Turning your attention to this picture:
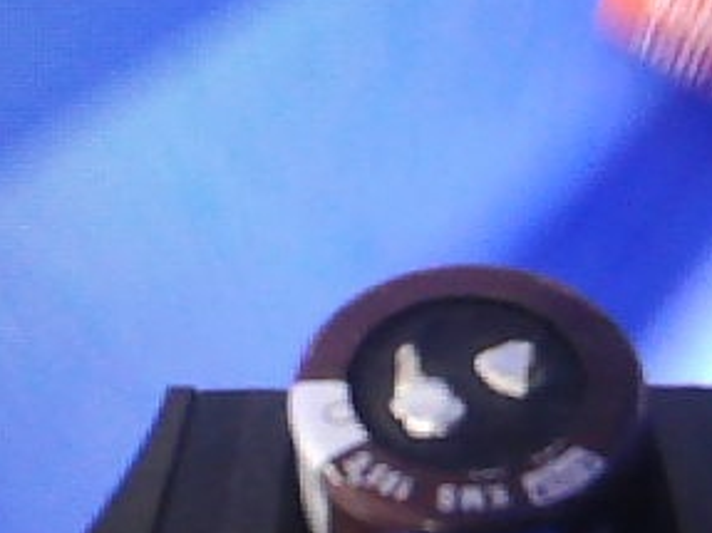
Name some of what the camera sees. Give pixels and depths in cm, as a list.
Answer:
- cylindrical capacitor [465,449]: 9.7 cm

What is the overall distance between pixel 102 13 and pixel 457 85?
10.3 cm

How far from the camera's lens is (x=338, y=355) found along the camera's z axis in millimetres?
106

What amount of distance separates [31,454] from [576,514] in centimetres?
23.8

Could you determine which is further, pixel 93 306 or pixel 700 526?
pixel 93 306

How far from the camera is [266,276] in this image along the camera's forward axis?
0.32 meters

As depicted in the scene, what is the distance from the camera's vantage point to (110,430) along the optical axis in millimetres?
300

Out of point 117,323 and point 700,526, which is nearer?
point 700,526

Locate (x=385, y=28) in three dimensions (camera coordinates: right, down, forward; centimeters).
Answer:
(0.9, -7.2, 37.3)

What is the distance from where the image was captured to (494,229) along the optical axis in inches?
13.35

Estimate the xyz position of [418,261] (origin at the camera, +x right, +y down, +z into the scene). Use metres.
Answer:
(0.017, -0.001, 0.339)

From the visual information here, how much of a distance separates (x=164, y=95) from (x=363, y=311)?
25.2cm

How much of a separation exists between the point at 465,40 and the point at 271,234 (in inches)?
3.62

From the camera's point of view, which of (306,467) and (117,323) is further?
(117,323)

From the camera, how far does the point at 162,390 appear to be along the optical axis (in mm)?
312

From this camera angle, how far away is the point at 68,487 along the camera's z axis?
302 millimetres

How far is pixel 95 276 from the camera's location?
320 mm

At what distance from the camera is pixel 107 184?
1.092 feet
